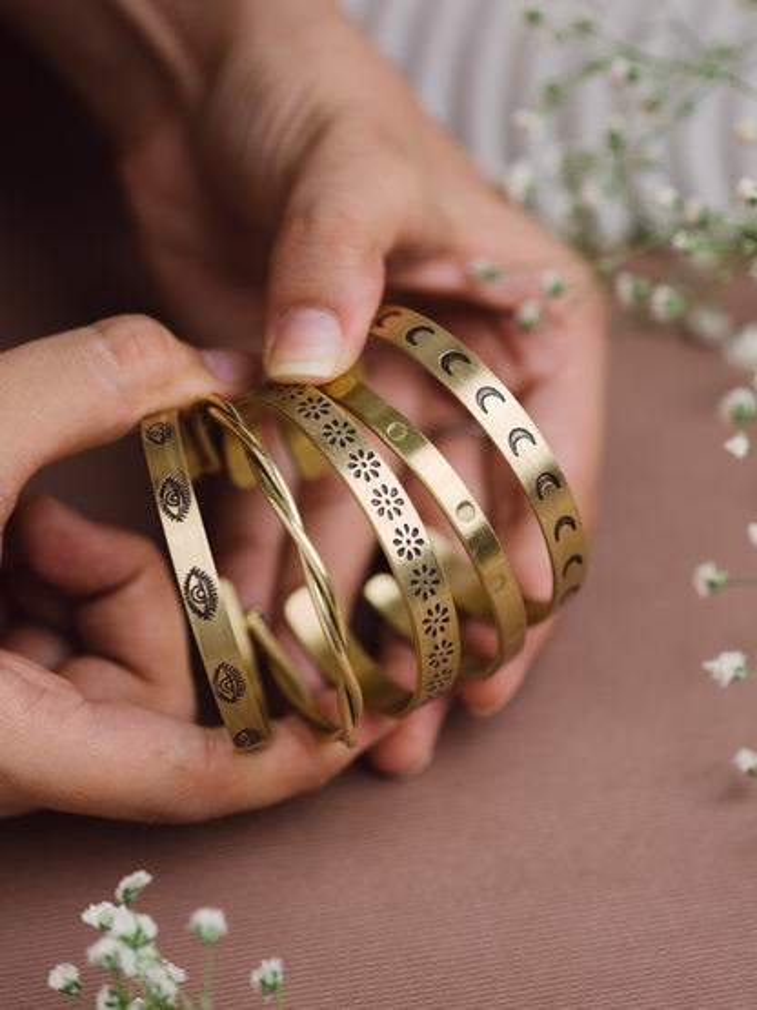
1. Estimate how far from the lens the brass bracelet located at (312, 581) is. In inches, please. Number only.
10.4
2. I need the length of the brass bracelet located at (312, 581). In inches, please. Number only.
2.3
